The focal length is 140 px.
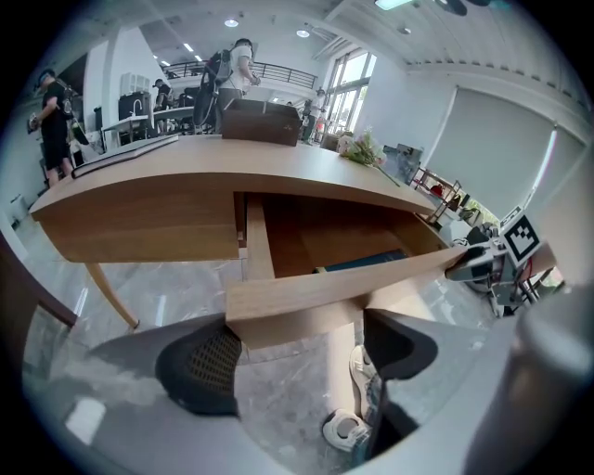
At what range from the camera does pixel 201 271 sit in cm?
46.6

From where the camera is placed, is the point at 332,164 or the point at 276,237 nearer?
the point at 276,237

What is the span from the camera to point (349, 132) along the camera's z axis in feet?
9.998

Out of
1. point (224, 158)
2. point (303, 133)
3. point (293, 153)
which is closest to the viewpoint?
point (224, 158)

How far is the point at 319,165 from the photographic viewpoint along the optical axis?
0.173 meters

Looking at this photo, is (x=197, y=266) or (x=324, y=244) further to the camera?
(x=197, y=266)

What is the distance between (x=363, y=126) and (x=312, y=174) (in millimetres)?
4167

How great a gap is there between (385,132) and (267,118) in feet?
11.383

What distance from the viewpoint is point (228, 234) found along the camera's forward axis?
0.154 metres

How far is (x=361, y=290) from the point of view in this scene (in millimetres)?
68

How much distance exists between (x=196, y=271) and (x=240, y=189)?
1.746 ft

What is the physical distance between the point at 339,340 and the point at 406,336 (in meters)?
0.471

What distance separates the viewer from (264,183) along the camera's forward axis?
0.101 meters

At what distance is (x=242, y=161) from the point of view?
0.379 ft

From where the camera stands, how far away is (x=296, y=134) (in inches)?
12.01

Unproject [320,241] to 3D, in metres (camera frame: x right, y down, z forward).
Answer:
(0.020, -0.001, 0.154)

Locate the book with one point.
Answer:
(362, 264)

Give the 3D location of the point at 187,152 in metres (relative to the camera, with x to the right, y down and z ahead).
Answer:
(-0.142, -0.111, 0.126)
